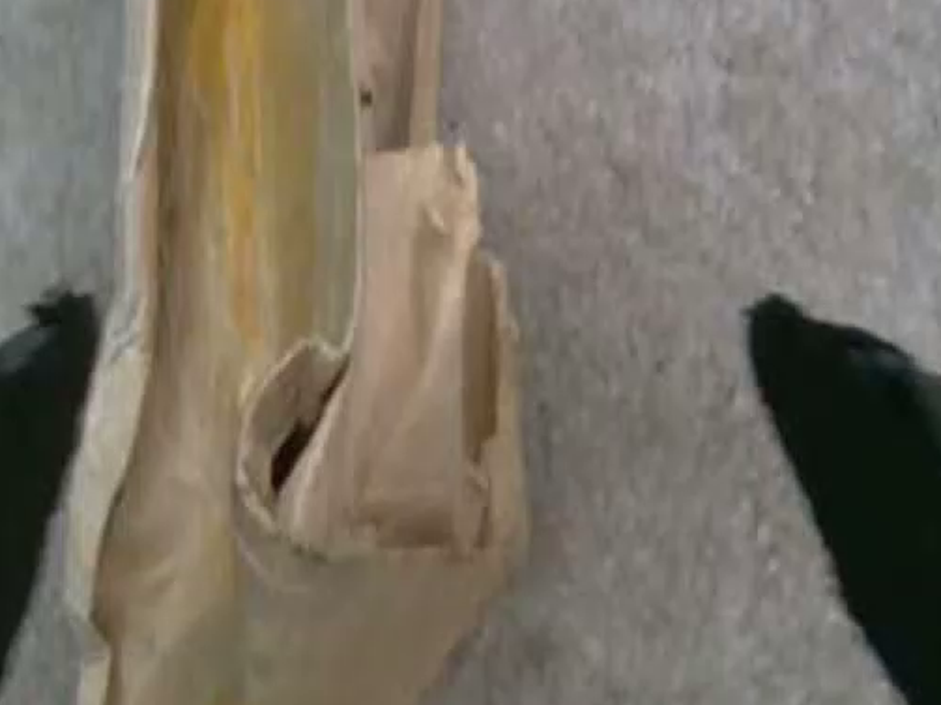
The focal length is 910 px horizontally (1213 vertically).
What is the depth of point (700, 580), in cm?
16.1
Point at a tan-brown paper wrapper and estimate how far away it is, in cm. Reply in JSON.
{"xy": [294, 503], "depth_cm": 10.5}
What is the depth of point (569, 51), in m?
0.170
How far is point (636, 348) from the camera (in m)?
0.165
